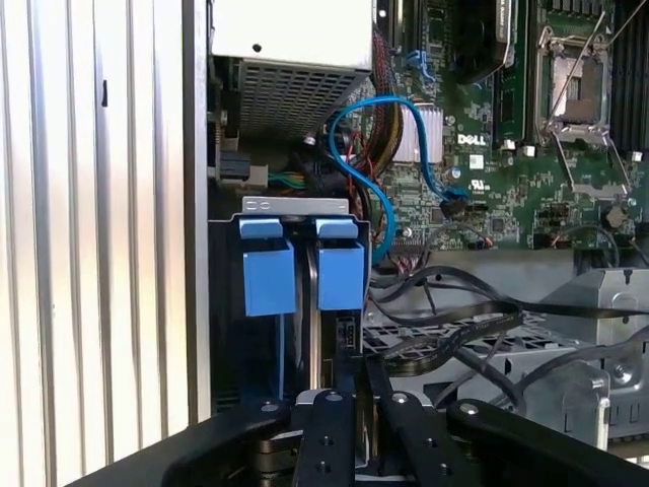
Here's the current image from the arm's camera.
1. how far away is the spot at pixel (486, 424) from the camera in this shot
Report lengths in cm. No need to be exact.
10
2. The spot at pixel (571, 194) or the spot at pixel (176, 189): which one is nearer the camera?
spot at pixel (176, 189)
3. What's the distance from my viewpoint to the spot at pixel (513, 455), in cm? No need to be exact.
9
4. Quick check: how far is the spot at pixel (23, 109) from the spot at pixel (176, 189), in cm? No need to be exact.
11
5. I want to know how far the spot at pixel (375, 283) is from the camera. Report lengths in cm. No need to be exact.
32
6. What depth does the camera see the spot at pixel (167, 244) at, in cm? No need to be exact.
30
